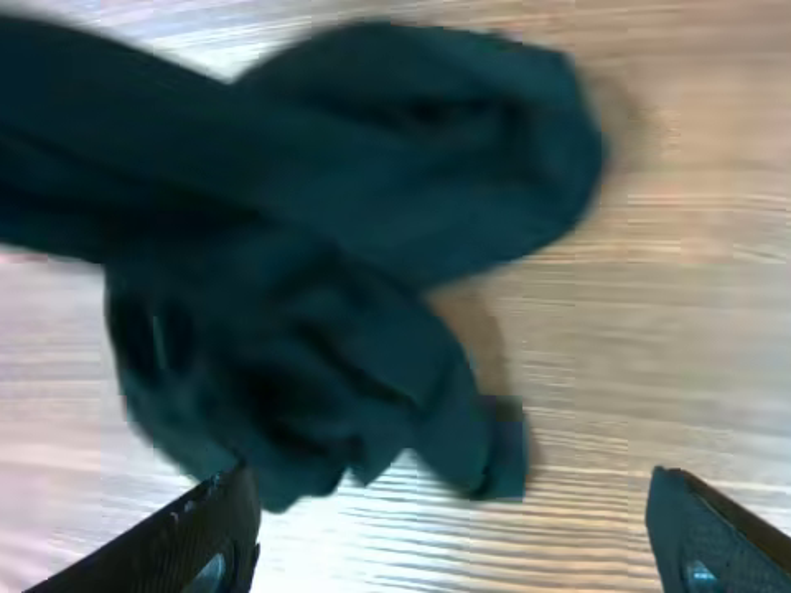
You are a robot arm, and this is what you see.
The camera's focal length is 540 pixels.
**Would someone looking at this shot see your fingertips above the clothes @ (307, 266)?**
No.

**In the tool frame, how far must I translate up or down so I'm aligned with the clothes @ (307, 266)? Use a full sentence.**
The up/down offset of the clothes @ (307, 266) from the tool axis, in the tool frame, is 4.7 cm down.

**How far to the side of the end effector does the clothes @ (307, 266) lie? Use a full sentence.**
The left/right displacement of the clothes @ (307, 266) relative to the tool tip is 9.7 cm to the left.

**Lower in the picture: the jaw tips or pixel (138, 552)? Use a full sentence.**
Pixel (138, 552) is lower in the picture.

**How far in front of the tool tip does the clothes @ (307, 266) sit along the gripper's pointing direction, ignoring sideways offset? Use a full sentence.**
The approach depth from the fingertips to the clothes @ (307, 266) is about 23.0 cm.

